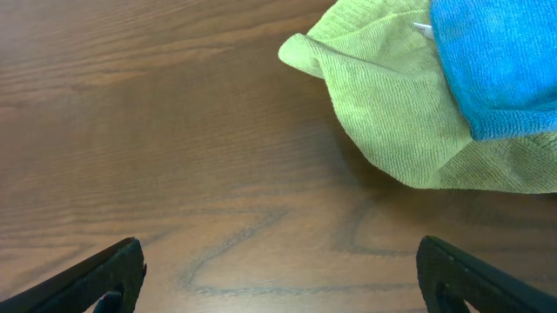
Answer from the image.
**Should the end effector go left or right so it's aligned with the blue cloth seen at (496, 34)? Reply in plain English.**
The blue cloth seen at (496, 34) is positioned to the gripper's right.

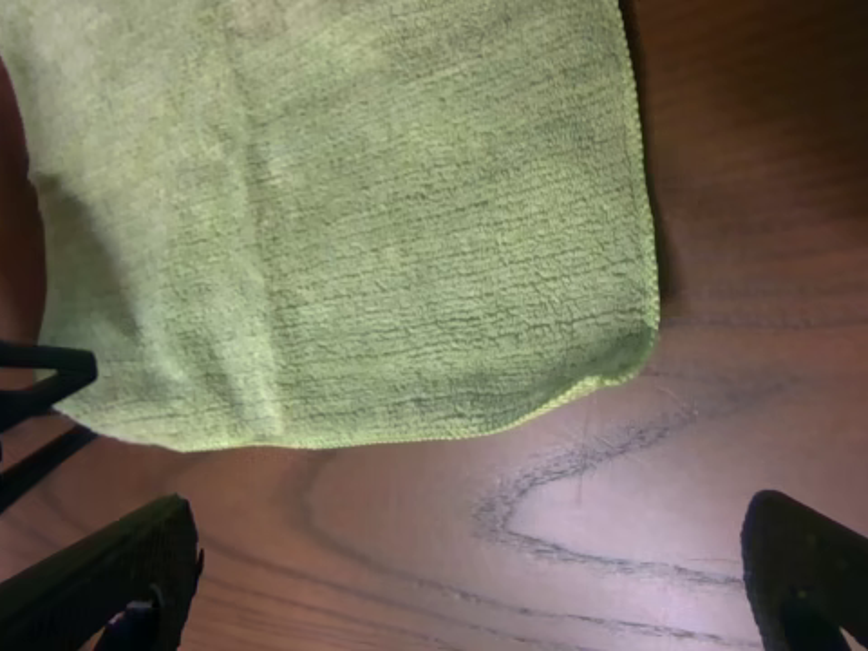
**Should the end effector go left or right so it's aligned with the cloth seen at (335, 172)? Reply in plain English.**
The cloth seen at (335, 172) is positioned to the gripper's left.

